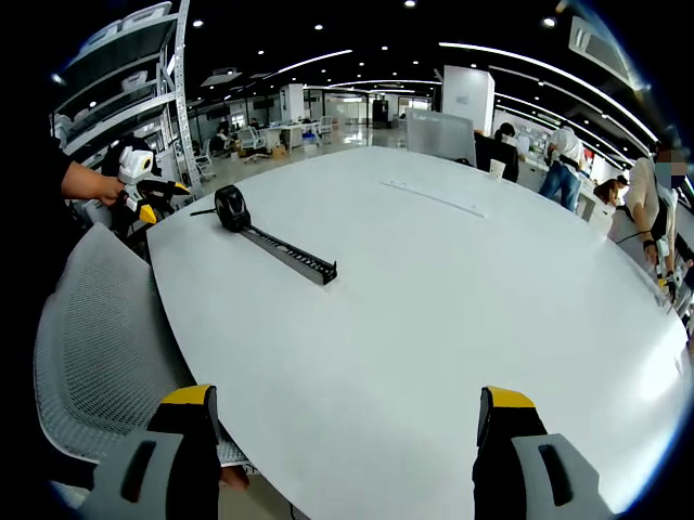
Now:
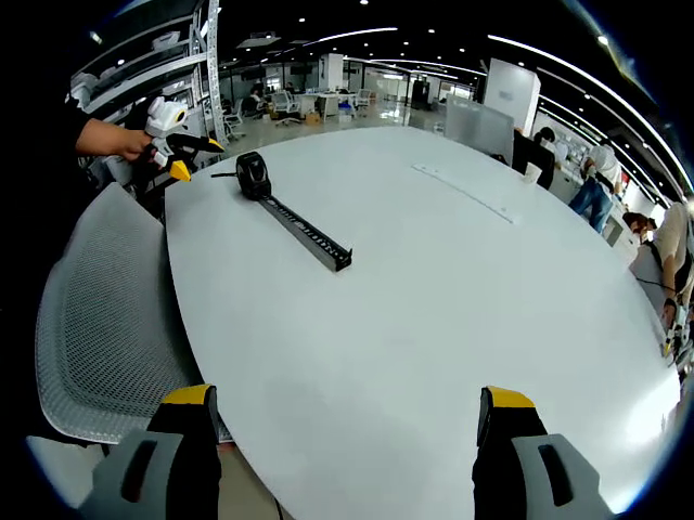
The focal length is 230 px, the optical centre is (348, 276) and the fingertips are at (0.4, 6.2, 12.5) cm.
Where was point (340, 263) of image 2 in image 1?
[327, 276]
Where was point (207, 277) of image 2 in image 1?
[199, 305]
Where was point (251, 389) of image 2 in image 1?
[254, 401]
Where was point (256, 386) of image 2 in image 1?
[259, 397]
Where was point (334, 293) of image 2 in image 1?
[323, 305]
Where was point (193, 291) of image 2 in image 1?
[186, 319]
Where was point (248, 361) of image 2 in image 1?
[249, 375]
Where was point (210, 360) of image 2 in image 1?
[211, 379]
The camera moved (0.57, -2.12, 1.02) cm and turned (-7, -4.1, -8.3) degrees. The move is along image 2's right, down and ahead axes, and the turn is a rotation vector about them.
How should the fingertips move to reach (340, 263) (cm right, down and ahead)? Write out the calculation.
In image 1: (327, 276)
Lens distortion: small
Without the rotation = (327, 276) rotated by (7, 4.1, 8.3) degrees = (346, 246)
Disparity in y = 246 − 263 = -17 px
Pixels from centre = 246 − 276 = -30 px
Depth = (focal length × move down − pixels from centre × move ahead) ÷ disparity = (230 × (-2.12) − (-30) × 1.02) ÷ (-17) = (-487.6 − (-30.6)) ÷ (-17) = -457 ÷ (-17) = 26.9 cm
Right of the camera = (x − centre x) × depth ÷ focal length = (340 − 348) × 26.9 ÷ 230 = -0.9 cm
Down from the camera = (y − centre y) × depth ÷ focal length = (263 − 276) × 26.9 ÷ 230 = -1.5 cm
From the fingertips = (right, down, depth) − fingertips = (-0.9, -1.5, 26.9) − (0.4, 6.2, 12.5) = (-1.3, -7.7, 14.4) cm
Between the fingers? no
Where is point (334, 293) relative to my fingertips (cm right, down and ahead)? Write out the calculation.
In image 1: (323, 305)
Lens distortion: small
Without the rotation = (323, 305) rotated by (7, 4.1, 8.3) degrees = (338, 274)
Disparity in y = 274 − 293 = -19 px
Pixels from centre = 274 − 276 = -2 px
Depth = (focal length × move down − pixels from centre × move ahead) ÷ disparity = (230 × (-2.12) − (-2) × 1.02) ÷ (-19) = (-487.6 − (-2.04)) ÷ (-19) = -485.56 ÷ (-19) = 25.6 cm
Right of the camera = (x − centre x) × depth ÷ focal length = (334 − 348) × 25.6 ÷ 230 = -1.6 cm
Down from the camera = (y − centre y) × depth ÷ focal length = (293 − 276) × 25.6 ÷ 230 = 1.9 cm
From the fingertips = (right, down, depth) − fingertips = (-1.6, 1.9, 25.6) − (0.4, 6.2, 12.5) = (-2.0, -4.3, 13.1) cm
Between the fingers? no
